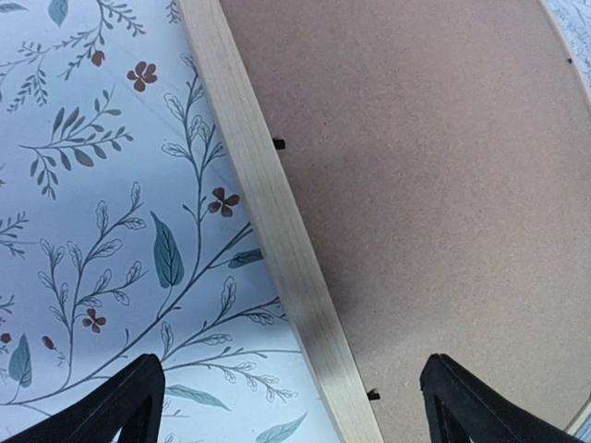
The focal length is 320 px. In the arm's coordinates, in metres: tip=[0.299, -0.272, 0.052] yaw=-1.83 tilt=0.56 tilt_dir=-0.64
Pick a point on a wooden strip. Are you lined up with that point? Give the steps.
Wooden strip: at (290, 257)
Spot straight below the gripper: (269, 332)
Error right in the image ≈ 0.004 m
Error up in the image ≈ 0.038 m
Image right, in the arm's axes = (cos(yaw), sin(yaw)) = (cos(-1.83), sin(-1.83)) = (-0.256, -0.967)
Image up, in the arm's axes = (-sin(yaw), cos(yaw)) = (0.967, -0.256)
Move = error right × image right + error up × image up = 0.004 × (-0.256, -0.967) + 0.038 × (0.967, -0.256) = (0.036, -0.014) m
Goal = tip + move = (0.299, -0.272) + (0.036, -0.014) = (0.335, -0.286) m
Length of the move = √(0.036² + (-0.014)²) = 0.039 m
Lined up (within 0.02 m)? 0.039 ≥ 0.02, so no
